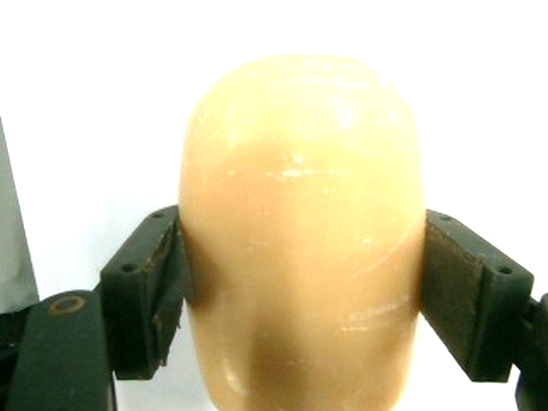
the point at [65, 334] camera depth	5.8 cm.
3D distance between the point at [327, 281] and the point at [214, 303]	2.6 cm.
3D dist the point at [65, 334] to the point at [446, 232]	7.8 cm.
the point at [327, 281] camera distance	8.1 cm.
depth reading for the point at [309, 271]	8.0 cm.
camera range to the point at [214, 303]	8.5 cm.
